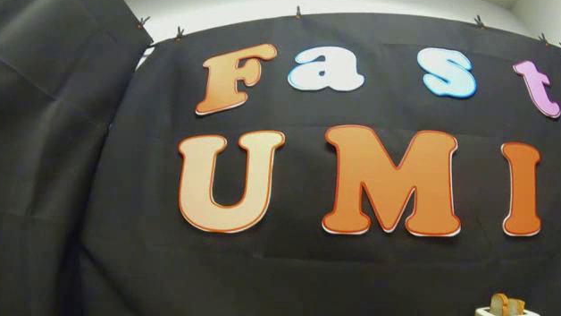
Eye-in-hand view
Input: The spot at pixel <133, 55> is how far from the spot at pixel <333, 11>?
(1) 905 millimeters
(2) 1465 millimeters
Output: 1
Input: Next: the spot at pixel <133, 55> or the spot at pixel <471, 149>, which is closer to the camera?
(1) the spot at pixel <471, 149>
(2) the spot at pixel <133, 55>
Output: 1
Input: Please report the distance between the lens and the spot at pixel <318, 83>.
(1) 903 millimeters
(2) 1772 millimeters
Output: 1
